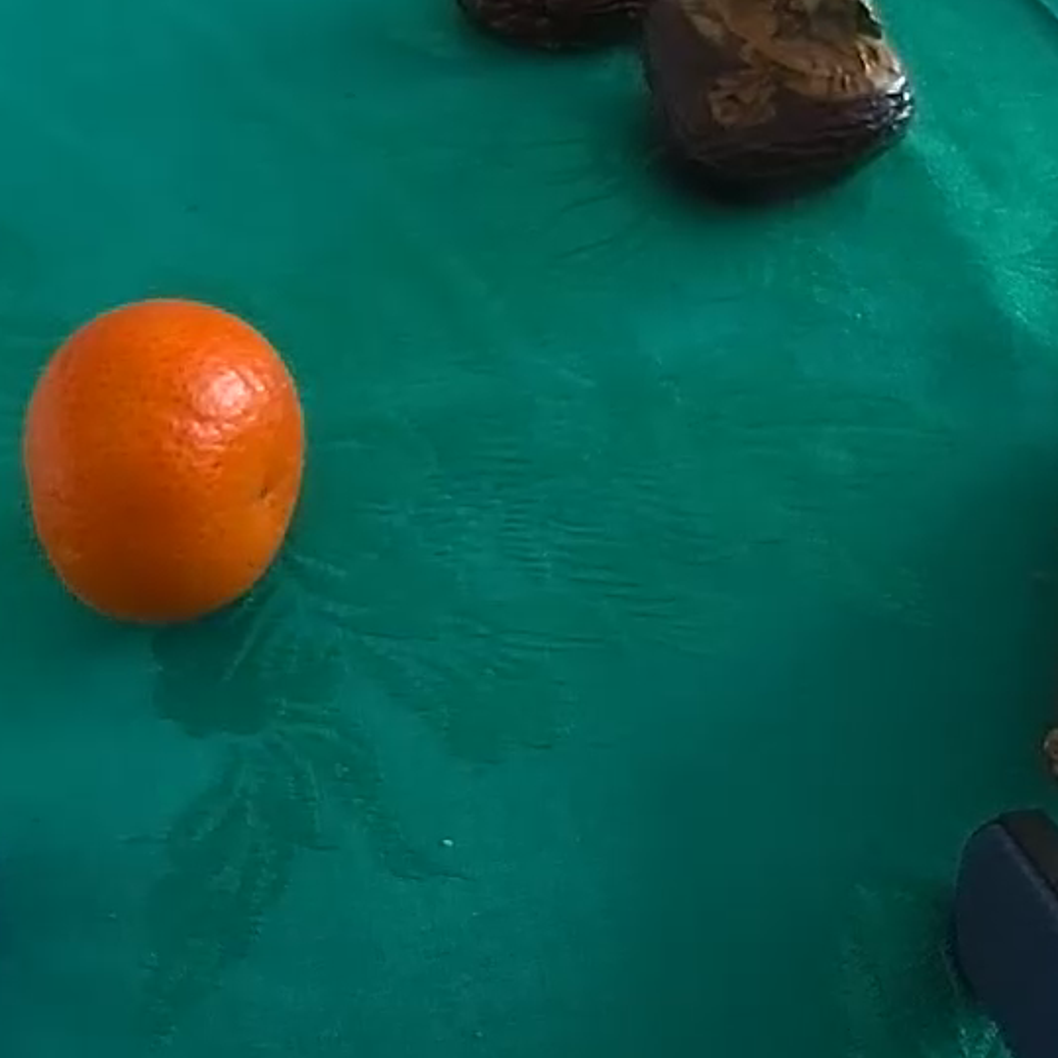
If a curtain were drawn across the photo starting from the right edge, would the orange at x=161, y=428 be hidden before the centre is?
no

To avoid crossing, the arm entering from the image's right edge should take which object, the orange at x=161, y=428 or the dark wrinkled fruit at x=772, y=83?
the dark wrinkled fruit

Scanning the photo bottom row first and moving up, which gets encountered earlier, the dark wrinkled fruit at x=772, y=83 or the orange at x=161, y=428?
the orange

